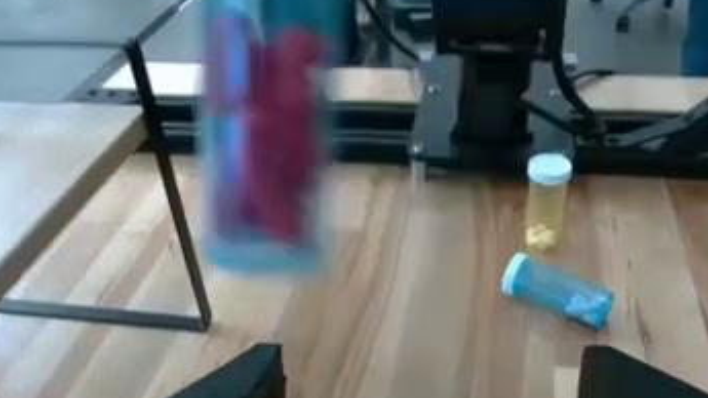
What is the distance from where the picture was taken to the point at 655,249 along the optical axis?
43.5cm

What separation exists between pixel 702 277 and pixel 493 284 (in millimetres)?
133

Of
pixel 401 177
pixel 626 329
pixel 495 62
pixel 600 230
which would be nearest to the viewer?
pixel 626 329

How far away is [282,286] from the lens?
43.2cm

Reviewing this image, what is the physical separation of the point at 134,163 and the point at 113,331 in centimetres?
21.2

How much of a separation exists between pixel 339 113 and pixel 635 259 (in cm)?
27.9

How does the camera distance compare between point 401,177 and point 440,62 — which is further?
point 440,62

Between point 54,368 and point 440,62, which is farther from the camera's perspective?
point 440,62

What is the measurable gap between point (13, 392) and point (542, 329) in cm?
30.5

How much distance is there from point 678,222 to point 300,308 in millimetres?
270

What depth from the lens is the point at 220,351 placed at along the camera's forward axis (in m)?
0.39

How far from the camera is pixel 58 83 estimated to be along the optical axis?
2915 mm

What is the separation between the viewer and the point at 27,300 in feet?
1.45

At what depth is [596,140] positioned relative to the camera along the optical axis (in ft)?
1.67

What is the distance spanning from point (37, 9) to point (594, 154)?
3685 mm

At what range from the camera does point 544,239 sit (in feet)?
1.44

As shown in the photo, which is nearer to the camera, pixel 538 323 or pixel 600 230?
pixel 538 323

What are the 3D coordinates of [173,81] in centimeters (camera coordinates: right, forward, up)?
(-18.2, 69.8, 11.8)

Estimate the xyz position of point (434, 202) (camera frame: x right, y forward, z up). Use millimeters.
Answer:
(61, 499, -3)

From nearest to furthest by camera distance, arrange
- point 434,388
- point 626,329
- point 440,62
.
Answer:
point 434,388 → point 626,329 → point 440,62

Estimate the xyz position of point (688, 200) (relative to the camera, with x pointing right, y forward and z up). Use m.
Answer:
(0.246, 0.477, -0.001)

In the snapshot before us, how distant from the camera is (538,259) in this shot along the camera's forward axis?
401 millimetres

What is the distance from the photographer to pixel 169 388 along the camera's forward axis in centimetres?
36.7
